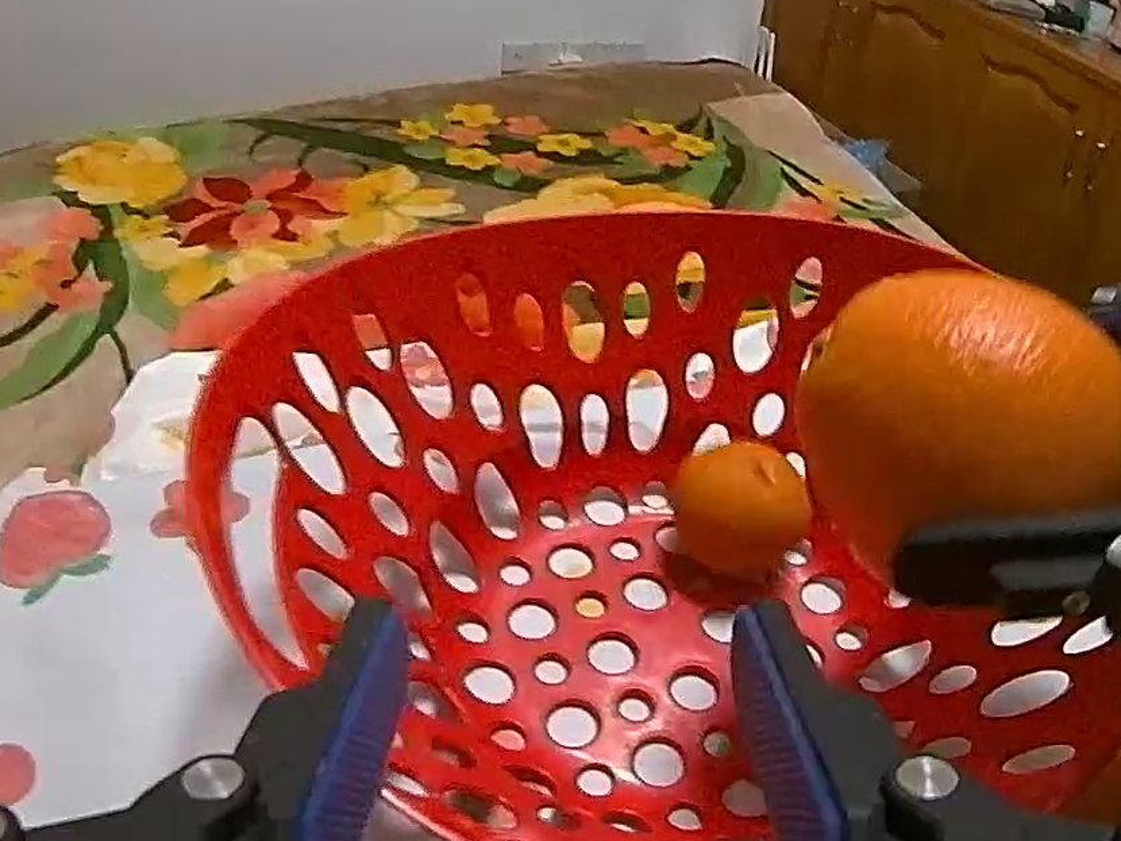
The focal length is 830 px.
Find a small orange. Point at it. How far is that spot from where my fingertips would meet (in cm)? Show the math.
Where the fingertips would meet: pixel (572, 620), depth ≈ 13.1 cm
Small orange: pixel (740, 513), depth ≈ 24.7 cm
Ahead = object depth − fingertip depth = 24.7 − 13.1 = 11.6 cm
Right of the fingertips ≈ 5.1 cm
Down from the fingertips ≈ -0.1 cm
Straight-line distance = √(ahead² + right² + down²) = √(11.6² + 5.1² + (-0.1)²) = 12.7 cm
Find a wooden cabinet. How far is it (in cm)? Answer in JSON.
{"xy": [1014, 115], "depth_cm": 140.3}
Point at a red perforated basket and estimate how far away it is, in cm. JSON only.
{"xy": [258, 385], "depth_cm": 19.2}
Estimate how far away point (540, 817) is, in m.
0.179
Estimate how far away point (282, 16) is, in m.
1.689
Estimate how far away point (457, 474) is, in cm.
26.0
